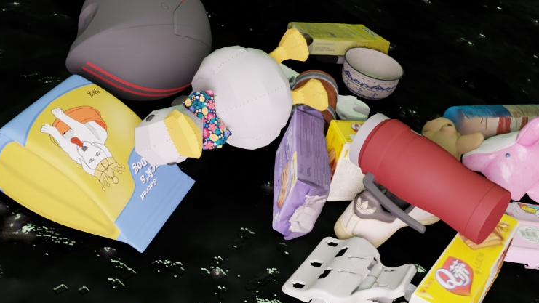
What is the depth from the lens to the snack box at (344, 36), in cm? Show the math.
Opposite edges: (288, 24), (388, 51)
True span parallel to the image plane ≈ 20.8 cm
Apparent span = √((388 − 288)² + (51 − 24)²) = 104 px
Focal length ≈ 670 px
Distance from the camera = focal length × true span / apparent span = 670 × 20.8 / 104 = 134.0 cm
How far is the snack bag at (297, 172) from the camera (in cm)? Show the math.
Opposite edges: (305, 105), (300, 237)
True span parallel to the image plane ≈ 18.6 cm
Apparent span = √((305 − 300)² + (237 − 105)²) = 132 px
Distance from the camera = focal length × true span / apparent span = 670 × 18.6 / 132 = 94.4 cm
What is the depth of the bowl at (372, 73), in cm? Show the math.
Opposite edges: (341, 73), (402, 73)
True span parallel to the image plane ≈ 11.5 cm
Apparent span = 402 − 341 = 61 px
Distance from the camera = focal length × true span / apparent span = 670 × 11.5 / 61 = 126.3 cm
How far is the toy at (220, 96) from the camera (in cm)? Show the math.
Opposite edges: (135, 146), (326, 91)
True span parallel to the image plane ≈ 26.2 cm
Apparent span = √((326 − 135)² + (146 − 91)²) = 199 px
Distance from the camera = focal length × true span / apparent span = 670 × 26.2 / 199 = 88.2 cm
